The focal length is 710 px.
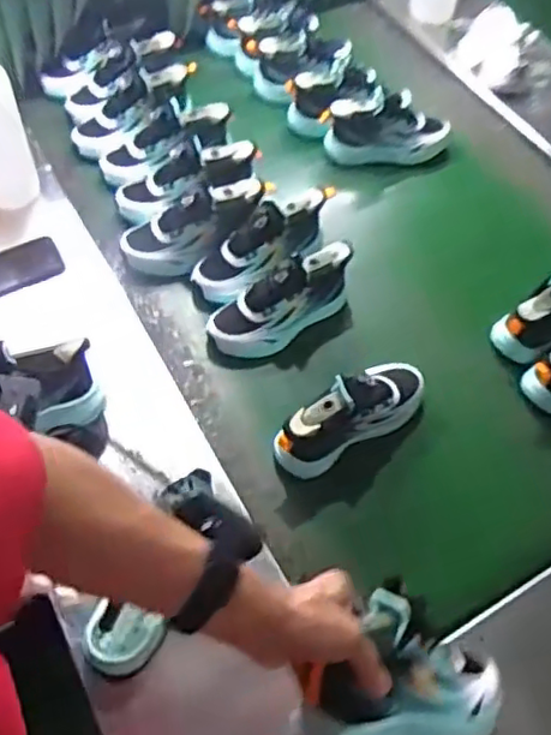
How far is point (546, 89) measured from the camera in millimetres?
1296

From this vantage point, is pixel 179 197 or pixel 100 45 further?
pixel 100 45

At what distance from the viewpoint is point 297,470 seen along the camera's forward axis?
35.37 inches

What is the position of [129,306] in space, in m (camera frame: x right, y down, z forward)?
(-0.207, -0.086, 0.999)

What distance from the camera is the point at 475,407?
99.1cm

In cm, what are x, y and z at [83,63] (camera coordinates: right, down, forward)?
(-34.8, -55.1, 125.2)

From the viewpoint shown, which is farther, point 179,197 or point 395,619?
point 179,197

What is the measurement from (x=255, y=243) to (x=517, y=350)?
15.99 inches

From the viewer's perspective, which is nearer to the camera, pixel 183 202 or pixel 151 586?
pixel 151 586

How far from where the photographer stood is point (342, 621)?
541 mm

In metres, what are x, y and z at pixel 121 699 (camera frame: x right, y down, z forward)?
(-0.159, 0.343, 0.762)

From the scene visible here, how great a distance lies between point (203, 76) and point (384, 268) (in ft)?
1.929

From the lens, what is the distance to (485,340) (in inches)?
40.99

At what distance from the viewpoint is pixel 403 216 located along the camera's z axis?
1120mm

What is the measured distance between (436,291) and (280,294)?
0.858 feet

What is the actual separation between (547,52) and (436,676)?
1223mm

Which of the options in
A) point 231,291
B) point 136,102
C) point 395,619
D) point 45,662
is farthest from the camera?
point 45,662

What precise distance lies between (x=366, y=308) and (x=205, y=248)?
25.5cm

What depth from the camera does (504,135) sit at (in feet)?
4.177

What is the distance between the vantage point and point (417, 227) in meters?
1.113

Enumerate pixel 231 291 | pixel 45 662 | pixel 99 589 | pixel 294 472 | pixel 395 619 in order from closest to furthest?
pixel 99 589, pixel 395 619, pixel 294 472, pixel 231 291, pixel 45 662

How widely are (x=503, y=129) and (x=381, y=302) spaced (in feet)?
1.562

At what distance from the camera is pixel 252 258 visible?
1023 millimetres
